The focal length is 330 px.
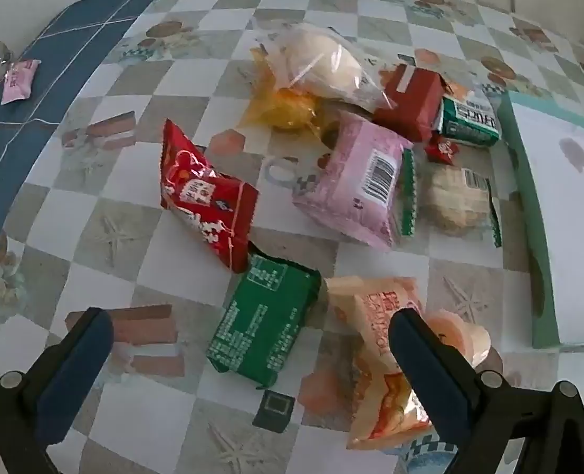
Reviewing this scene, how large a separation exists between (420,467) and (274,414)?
0.335 ft

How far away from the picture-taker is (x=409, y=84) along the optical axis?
227 mm

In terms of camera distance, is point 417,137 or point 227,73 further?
point 227,73

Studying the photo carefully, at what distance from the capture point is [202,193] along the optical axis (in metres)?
0.168

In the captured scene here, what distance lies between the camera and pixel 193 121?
0.264 m

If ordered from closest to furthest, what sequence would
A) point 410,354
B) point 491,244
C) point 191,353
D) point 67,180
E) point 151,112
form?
point 410,354 → point 191,353 → point 491,244 → point 67,180 → point 151,112

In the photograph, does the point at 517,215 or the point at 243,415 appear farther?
the point at 517,215

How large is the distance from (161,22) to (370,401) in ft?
1.554

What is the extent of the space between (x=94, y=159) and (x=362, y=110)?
0.245m

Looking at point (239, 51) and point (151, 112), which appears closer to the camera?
point (151, 112)

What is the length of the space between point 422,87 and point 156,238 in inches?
9.20

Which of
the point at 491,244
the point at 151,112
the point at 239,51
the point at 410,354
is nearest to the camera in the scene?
the point at 410,354

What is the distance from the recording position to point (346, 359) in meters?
0.186

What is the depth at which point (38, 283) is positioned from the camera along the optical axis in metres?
0.206

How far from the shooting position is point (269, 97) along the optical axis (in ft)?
0.730

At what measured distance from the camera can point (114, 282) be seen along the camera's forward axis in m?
0.208

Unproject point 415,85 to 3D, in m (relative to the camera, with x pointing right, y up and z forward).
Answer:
(0.101, 0.117, 0.224)

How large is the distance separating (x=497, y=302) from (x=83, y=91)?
0.458m

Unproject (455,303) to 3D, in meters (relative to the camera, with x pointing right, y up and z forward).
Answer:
(0.112, -0.045, 0.198)

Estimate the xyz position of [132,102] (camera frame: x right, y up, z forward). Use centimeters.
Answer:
(-15.9, 13.6, 27.9)

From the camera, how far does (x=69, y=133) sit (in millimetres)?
268

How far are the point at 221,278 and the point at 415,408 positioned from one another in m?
0.143

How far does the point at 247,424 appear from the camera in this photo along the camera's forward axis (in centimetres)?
17.0
